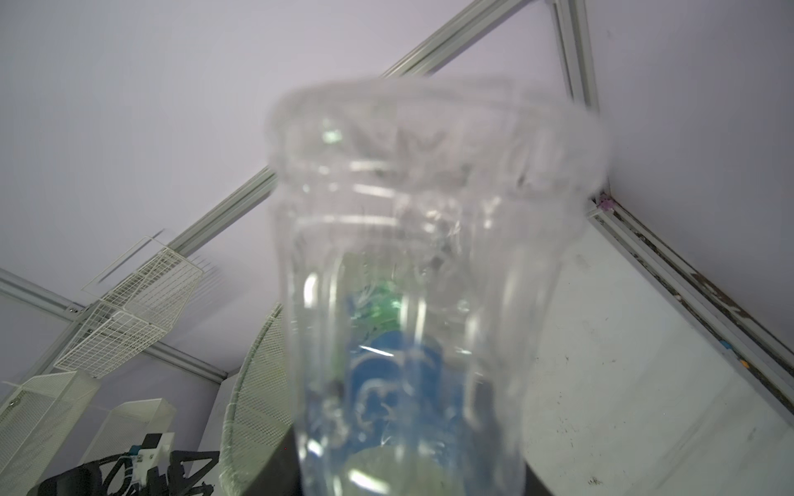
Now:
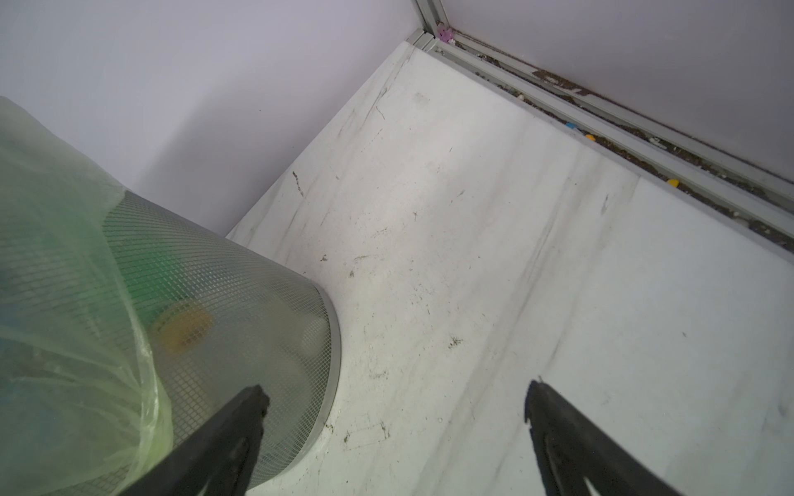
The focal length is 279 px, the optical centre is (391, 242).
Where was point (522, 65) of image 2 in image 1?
[681, 262]
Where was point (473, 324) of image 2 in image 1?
[613, 474]
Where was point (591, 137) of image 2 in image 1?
[745, 363]
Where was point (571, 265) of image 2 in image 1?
[712, 469]
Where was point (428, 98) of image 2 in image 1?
[588, 264]
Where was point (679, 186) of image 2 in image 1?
out of view
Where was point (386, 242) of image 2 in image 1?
[536, 369]
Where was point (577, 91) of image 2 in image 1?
[736, 310]
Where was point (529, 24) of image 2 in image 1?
[696, 245]
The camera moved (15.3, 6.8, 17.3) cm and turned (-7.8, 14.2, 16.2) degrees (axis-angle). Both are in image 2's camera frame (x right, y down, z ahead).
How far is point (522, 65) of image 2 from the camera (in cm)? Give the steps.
Match in image 1: (681, 262)
Lens distortion: small, but non-square pixels can throw off triangulation
Depth ≈ 37.3 cm
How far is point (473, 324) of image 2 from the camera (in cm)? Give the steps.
Match in image 1: (613, 474)
Lens distortion: small, but non-square pixels can throw off triangulation
Depth ≈ 24.4 cm
